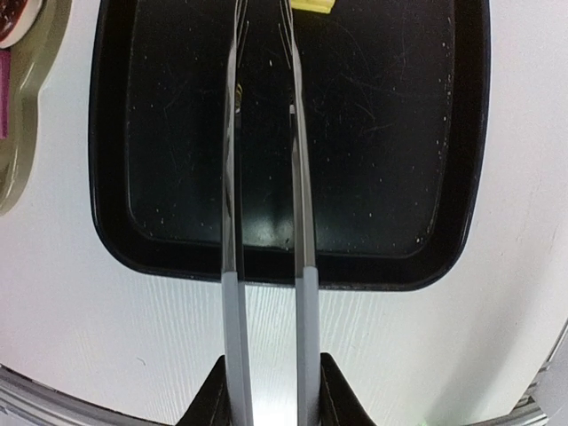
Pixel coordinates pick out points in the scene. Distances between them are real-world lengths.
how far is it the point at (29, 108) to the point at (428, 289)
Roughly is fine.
About 33 cm.
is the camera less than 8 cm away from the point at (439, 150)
No.
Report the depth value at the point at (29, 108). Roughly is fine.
About 17 cm.
